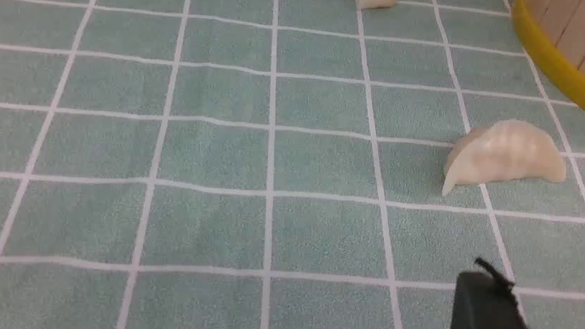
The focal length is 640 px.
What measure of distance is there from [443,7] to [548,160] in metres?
0.134

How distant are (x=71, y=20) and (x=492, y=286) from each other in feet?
0.915

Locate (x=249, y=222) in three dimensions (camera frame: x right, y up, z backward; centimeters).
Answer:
(-1.7, -2.3, -25.4)

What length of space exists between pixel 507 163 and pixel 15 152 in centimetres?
21.0

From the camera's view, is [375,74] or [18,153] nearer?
[18,153]

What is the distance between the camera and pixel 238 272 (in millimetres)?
237

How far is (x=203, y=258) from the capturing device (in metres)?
0.239

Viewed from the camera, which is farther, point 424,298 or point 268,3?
point 268,3

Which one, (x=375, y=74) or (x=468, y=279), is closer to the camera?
(x=468, y=279)

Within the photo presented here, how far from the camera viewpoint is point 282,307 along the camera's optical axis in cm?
23.0

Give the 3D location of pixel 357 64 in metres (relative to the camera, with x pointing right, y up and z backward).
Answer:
(0.034, 0.053, -0.335)

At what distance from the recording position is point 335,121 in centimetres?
30.2

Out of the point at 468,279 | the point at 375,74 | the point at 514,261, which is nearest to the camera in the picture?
the point at 468,279

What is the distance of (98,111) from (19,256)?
7.9cm

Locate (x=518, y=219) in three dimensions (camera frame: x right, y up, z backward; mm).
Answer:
(97, -24, -274)

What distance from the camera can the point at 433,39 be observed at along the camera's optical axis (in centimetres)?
36.0

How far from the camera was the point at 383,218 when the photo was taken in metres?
0.264

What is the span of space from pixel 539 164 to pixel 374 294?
0.110 metres

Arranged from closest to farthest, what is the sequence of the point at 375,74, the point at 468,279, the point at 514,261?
the point at 468,279
the point at 514,261
the point at 375,74

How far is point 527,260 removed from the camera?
0.854 feet

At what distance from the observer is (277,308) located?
229 millimetres

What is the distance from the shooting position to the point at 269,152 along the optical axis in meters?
0.282

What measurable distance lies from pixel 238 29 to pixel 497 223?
0.545 ft
